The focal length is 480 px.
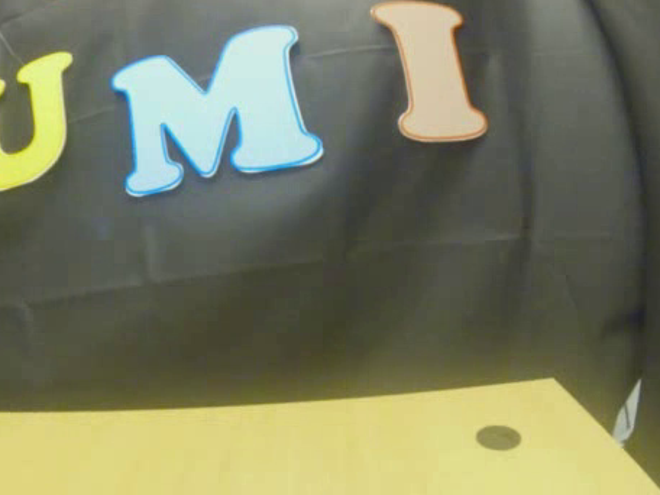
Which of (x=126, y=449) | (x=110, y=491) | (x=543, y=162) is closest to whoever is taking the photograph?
(x=110, y=491)

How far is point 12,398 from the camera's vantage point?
2.736ft

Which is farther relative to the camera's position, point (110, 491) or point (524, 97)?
point (524, 97)

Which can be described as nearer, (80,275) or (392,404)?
(392,404)

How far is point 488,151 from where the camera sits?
774mm

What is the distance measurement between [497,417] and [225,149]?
0.634 meters

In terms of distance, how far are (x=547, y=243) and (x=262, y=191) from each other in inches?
19.96

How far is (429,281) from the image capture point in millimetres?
794

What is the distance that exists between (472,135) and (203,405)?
747mm

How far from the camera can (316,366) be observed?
792mm

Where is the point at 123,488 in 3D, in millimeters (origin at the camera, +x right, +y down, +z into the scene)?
(-229, 299, 410)

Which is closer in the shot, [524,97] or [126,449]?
[126,449]

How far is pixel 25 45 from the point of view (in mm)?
807

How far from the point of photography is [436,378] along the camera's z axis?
31.53 inches

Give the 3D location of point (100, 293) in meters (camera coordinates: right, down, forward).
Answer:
(-0.437, 0.083, 0.803)

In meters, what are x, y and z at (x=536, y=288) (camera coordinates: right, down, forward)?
(0.381, 0.064, 0.790)

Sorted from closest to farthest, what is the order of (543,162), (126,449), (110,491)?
(110,491), (126,449), (543,162)

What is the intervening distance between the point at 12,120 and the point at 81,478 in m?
0.858

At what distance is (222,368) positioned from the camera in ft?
2.592

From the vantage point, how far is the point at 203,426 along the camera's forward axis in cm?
57.7

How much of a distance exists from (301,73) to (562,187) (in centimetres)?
49.7

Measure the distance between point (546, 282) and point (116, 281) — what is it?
79.5cm

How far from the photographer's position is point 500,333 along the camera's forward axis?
802 millimetres
